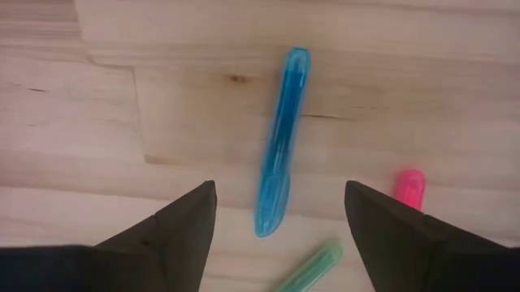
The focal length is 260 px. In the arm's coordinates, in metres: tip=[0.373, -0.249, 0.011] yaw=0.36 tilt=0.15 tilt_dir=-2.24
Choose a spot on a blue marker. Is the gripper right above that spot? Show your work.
Blue marker: pixel (275, 182)
Spot straight below the gripper: (283, 180)
Error right in the picture ≈ -0.004 m
Error up in the picture ≈ -0.002 m
Picture right, in the arm's axes = (cos(yaw), sin(yaw)) = (cos(0.36), sin(0.36)) = (0.936, 0.352)
Picture up, in the arm's axes = (-sin(yaw), cos(yaw)) = (-0.352, 0.936)
Move = error right × picture right + error up × picture up = -0.004 × (0.936, 0.352) + (-0.002) × (-0.352, 0.936) = (-0.003, -0.003) m
Target = tip + move = (0.373, -0.249) + (-0.003, -0.003) = (0.370, -0.252) m
Distance to move = √((-0.003)² + (-0.003)²) = 0.004 m
Lined up (within 0.02 m)? 0.004 < 0.02, so yes
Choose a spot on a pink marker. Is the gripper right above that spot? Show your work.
Pink marker: pixel (410, 187)
Spot straight below the gripper: (283, 180)
Error right in the picture ≈ 0.057 m
Error up in the picture ≈ -0.003 m
Picture right, in the arm's axes = (cos(yaw), sin(yaw)) = (cos(0.36), sin(0.36)) = (0.936, 0.352)
Picture up, in the arm's axes = (-sin(yaw), cos(yaw)) = (-0.352, 0.936)
Move = error right × picture right + error up × picture up = 0.057 × (0.936, 0.352) + (-0.003) × (-0.352, 0.936) = (0.054, 0.017) m
Target = tip + move = (0.373, -0.249) + (0.054, 0.017) = (0.427, -0.232) m
Distance to move = √(0.054² + 0.017²) = 0.057 m
Lined up (within 0.02 m)? 0.057 ≥ 0.02, so no
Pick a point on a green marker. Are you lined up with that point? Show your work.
Green marker: pixel (326, 259)
Spot straight below the gripper: (283, 180)
Error right in the picture ≈ 0.026 m
Error up in the picture ≈ -0.051 m
Picture right, in the arm's axes = (cos(yaw), sin(yaw)) = (cos(0.36), sin(0.36)) = (0.936, 0.352)
Picture up, in the arm's axes = (-sin(yaw), cos(yaw)) = (-0.352, 0.936)
Move = error right × picture right + error up × picture up = 0.026 × (0.936, 0.352) + (-0.051) × (-0.352, 0.936) = (0.042, -0.039) m
Target = tip + move = (0.373, -0.249) + (0.042, -0.039) = (0.415, -0.288) m
Distance to move = √(0.042² + (-0.039)²) = 0.057 m
Lined up (within 0.02 m)? 0.057 ≥ 0.02, so no
